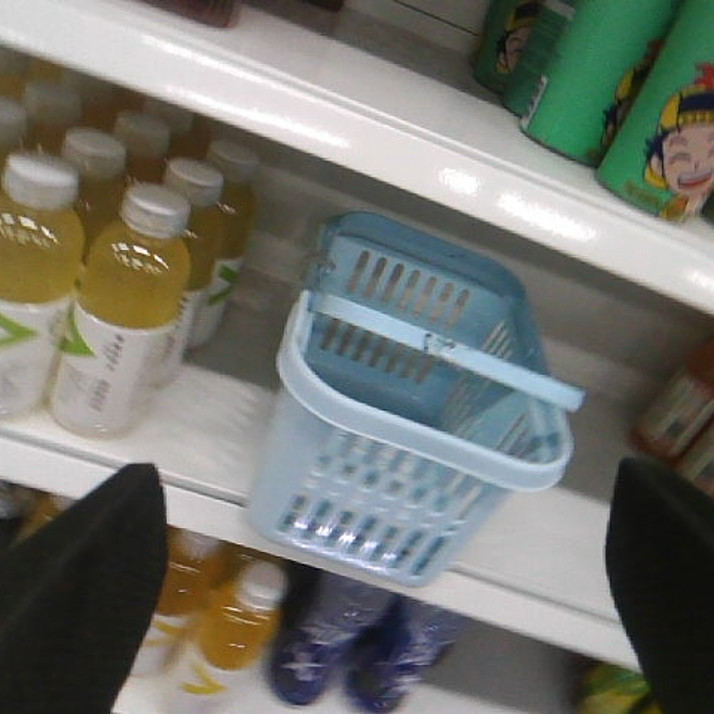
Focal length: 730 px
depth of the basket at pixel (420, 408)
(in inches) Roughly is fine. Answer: I'd say 28 inches.
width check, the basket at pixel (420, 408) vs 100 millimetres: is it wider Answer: yes
